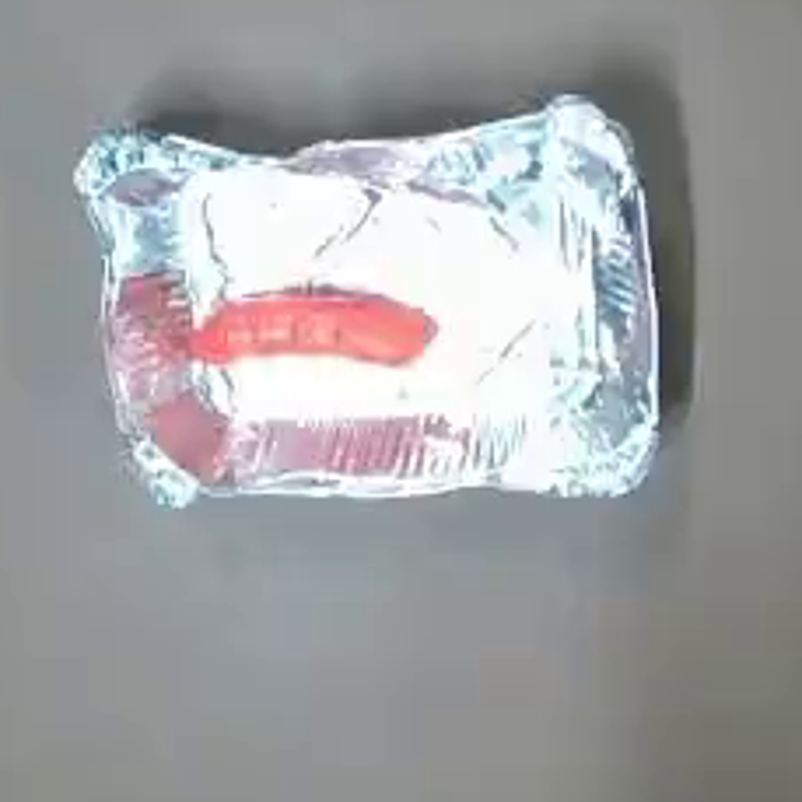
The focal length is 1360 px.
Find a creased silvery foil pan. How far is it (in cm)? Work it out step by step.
Pixel: (516, 316)
Endpoints: (102, 332), (654, 292)
Size in pixels = √((654 - 102)² + (332 - 292)²) = 553 px
Actual size ≈ 22.4 cm
Depth = focal length × actual size / size in pixels = 1360 × 22.4 / 553 = 55.1 cm
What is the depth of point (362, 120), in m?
0.57
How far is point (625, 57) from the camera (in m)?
0.55
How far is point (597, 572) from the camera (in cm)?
61.8
